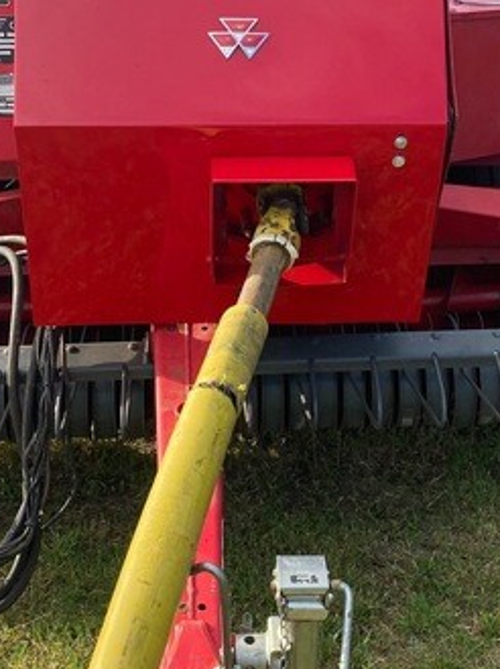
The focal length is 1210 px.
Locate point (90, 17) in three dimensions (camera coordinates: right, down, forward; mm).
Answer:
(-313, -621, 2320)

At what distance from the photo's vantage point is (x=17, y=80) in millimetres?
2288

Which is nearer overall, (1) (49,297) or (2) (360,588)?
(1) (49,297)

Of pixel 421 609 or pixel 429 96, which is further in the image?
pixel 421 609

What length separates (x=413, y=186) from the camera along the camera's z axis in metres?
2.37

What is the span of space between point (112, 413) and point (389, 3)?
1.25 m

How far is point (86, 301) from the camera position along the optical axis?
2534mm

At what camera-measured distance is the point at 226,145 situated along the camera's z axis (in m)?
2.29

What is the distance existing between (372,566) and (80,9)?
63.1 inches

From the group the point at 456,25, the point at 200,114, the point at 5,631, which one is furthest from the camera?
the point at 456,25

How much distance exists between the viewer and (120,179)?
2342mm

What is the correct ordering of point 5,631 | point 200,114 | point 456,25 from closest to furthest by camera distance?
point 200,114 < point 5,631 < point 456,25

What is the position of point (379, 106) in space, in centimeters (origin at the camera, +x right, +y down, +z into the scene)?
(25, -43, 228)

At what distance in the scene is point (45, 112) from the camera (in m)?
2.28

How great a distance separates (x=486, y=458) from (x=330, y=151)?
1.53m

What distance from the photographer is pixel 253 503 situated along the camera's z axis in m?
3.36

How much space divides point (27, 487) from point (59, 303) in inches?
19.7

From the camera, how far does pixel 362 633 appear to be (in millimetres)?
2896

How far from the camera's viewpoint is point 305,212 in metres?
2.36

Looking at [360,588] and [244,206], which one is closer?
[244,206]

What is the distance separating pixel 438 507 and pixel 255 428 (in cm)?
62

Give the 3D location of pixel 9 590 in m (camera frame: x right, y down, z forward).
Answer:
(-0.54, 0.57, 2.74)

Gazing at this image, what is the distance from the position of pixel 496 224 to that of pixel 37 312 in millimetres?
1373
